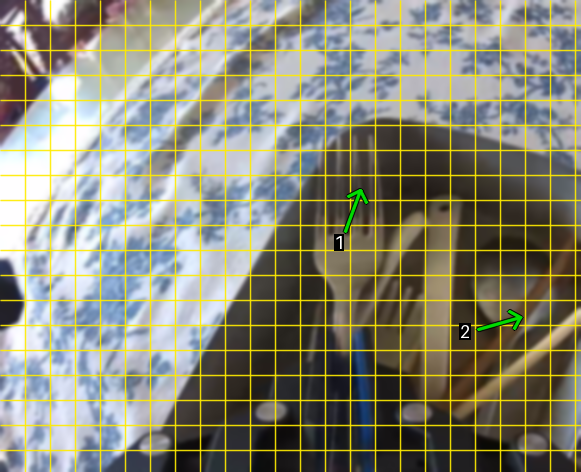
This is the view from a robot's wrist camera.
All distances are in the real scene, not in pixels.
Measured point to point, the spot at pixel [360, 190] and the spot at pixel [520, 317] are 9cm apart.
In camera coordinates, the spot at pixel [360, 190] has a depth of 15cm.
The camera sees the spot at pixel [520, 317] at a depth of 13cm.
